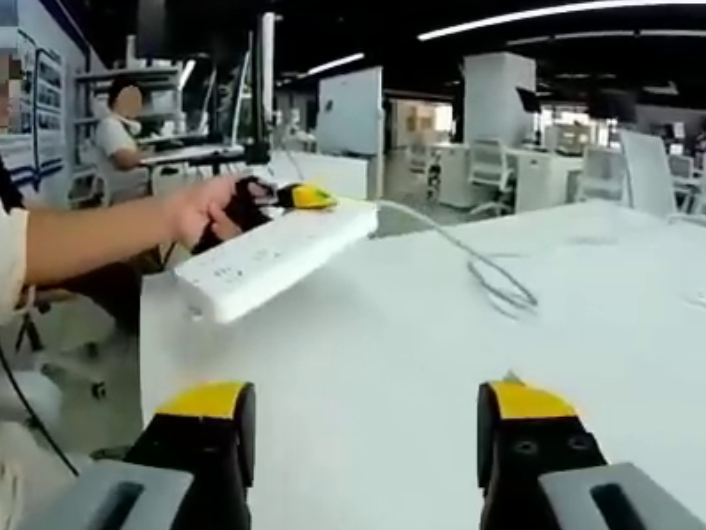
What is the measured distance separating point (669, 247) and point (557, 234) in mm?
264

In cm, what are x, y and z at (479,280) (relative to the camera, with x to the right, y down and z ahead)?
(16.6, 2.4, 47.3)

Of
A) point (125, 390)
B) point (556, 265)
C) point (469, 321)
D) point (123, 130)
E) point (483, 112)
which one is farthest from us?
point (483, 112)

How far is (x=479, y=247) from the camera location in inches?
23.51

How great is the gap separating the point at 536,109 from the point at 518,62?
1.79 metres

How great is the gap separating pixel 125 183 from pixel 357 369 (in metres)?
2.19

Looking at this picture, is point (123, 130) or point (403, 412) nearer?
point (403, 412)

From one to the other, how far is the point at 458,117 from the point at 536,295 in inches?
236.74

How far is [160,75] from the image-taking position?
387.9 centimetres

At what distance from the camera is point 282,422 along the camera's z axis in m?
0.24

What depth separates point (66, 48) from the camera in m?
2.86

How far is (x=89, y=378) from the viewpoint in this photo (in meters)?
1.27

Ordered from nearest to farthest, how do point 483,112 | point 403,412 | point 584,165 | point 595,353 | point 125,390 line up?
point 403,412
point 595,353
point 125,390
point 584,165
point 483,112

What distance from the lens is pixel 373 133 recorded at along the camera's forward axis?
234.4cm

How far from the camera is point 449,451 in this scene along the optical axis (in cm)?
21.0

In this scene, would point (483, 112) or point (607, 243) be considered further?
point (483, 112)

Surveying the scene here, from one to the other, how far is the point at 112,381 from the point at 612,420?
1.68 meters

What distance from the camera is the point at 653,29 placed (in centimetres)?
303.7

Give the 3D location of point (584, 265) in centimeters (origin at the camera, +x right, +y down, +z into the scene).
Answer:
(36.0, 1.0, 50.5)

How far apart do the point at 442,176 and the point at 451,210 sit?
45.8 cm

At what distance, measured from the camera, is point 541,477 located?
66mm

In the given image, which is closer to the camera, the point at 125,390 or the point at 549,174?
the point at 125,390

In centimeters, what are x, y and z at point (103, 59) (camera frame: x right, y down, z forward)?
(-397.6, -304.0, 422.3)
